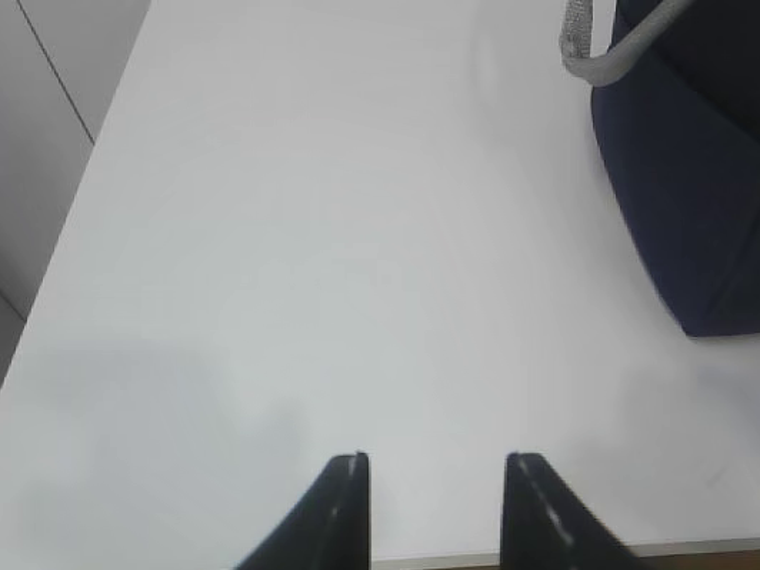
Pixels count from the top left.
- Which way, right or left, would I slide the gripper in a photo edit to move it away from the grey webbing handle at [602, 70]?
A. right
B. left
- B.
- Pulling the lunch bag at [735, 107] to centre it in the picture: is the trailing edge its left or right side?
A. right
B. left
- A.
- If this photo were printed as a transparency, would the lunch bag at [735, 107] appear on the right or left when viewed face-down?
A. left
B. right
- A.
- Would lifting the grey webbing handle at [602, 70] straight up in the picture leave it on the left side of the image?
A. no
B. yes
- A.
